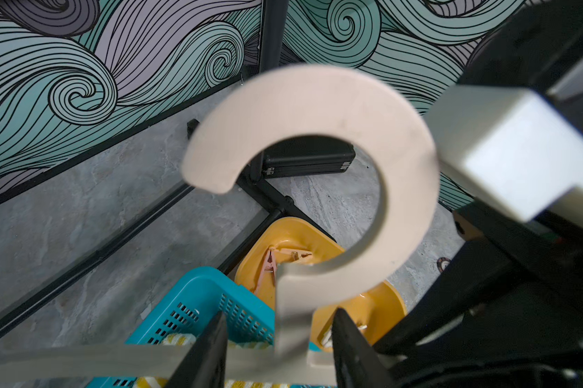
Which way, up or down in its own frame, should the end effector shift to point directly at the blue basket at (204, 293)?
down
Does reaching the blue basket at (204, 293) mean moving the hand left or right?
left
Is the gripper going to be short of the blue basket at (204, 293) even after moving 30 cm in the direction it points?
no
